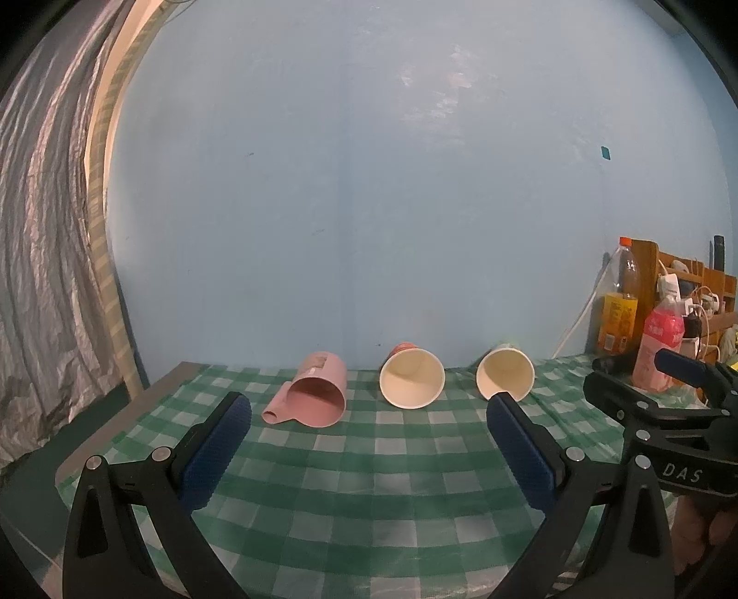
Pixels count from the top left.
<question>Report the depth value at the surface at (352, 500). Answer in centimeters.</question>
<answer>21.6 cm</answer>
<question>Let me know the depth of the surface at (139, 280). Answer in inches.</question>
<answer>17.6 in</answer>
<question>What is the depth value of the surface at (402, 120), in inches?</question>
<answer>15.6 in</answer>
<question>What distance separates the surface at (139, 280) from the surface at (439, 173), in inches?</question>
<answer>24.3 in</answer>
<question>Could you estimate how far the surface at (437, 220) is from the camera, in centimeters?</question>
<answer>43.7 cm</answer>
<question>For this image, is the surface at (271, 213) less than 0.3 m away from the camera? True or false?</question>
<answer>False</answer>
